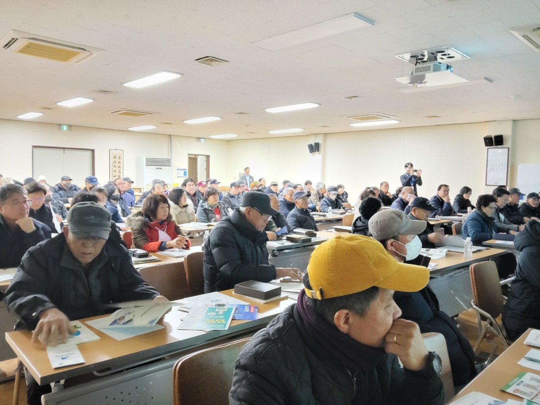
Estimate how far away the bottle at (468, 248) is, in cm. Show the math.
Edges: (468, 236), (468, 257)
True size ≈ 17.8 cm
Size in pixels = 257 − 236 = 21 px
Focal length ≈ 410 px
Distance from the camera = focal length × true size ÷ size in pixels = 410 × 17.8 ÷ 21 = 347.5 cm
